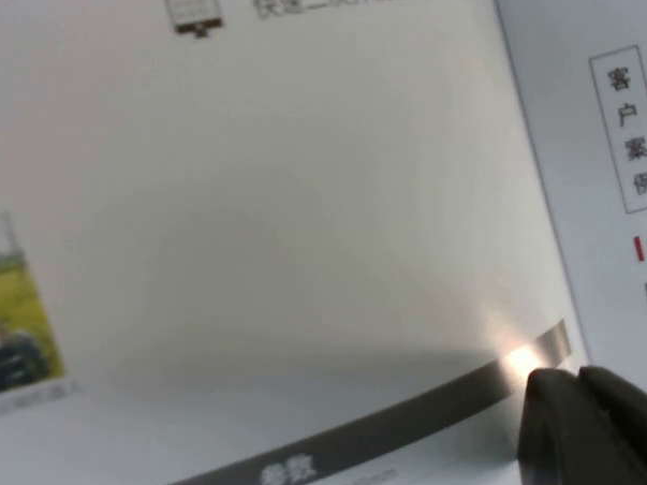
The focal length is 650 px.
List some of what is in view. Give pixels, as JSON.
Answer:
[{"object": "grey band", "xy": [407, 419]}]

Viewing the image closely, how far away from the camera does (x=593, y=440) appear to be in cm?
8.6

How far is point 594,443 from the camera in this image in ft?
0.281

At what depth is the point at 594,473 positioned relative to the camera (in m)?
0.079

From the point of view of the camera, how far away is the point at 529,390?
0.109 metres

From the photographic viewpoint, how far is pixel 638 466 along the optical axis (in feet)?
0.265

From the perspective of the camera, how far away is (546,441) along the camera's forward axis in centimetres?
9.8

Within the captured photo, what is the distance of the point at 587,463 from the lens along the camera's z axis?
8.1 cm
